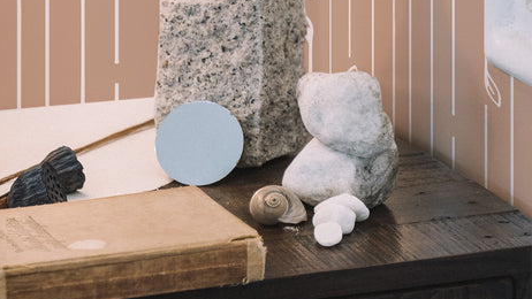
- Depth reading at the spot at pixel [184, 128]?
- 4.5ft.
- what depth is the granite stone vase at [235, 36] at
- 4.5ft.
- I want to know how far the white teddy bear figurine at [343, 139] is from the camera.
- 4.2ft.
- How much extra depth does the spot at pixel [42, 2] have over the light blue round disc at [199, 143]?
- 0.9ft.
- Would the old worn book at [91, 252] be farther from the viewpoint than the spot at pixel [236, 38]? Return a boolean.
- False
